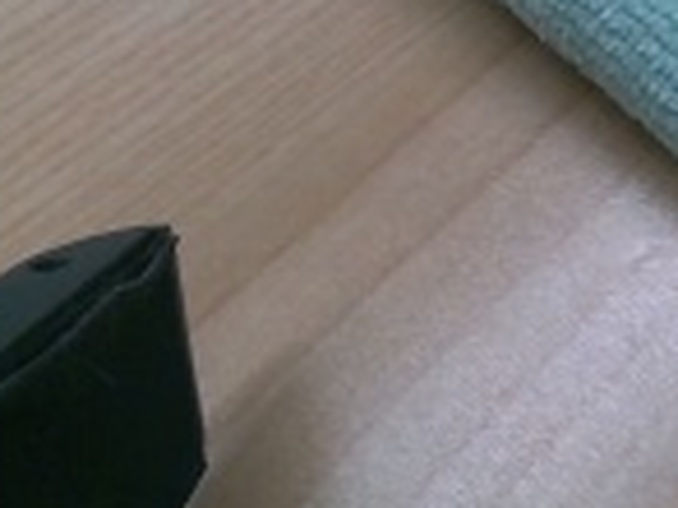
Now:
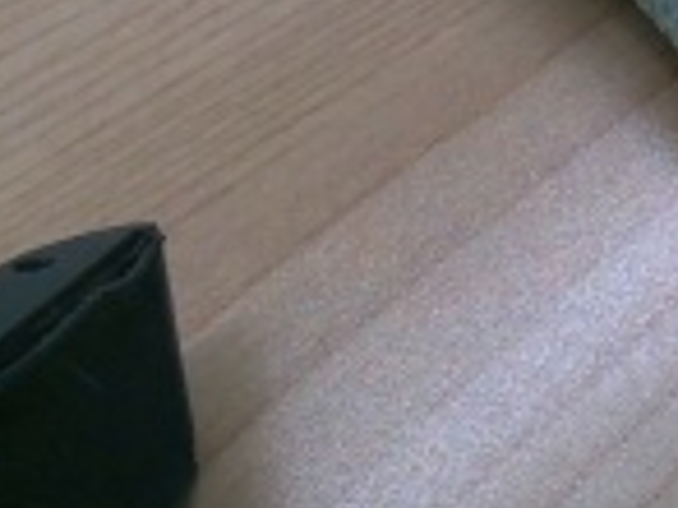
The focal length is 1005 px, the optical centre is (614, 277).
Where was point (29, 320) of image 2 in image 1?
on the gripper
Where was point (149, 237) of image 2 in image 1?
on the gripper
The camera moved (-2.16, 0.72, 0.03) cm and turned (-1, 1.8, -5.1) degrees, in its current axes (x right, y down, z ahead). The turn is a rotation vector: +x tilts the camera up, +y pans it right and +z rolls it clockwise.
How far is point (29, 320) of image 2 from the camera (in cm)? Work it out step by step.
Match in image 1: it moves with the camera, so can't triangulate
Depth ≈ 6.8 cm
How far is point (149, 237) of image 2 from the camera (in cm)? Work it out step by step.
Match in image 1: it moves with the camera, so can't triangulate
Depth ≈ 8.1 cm
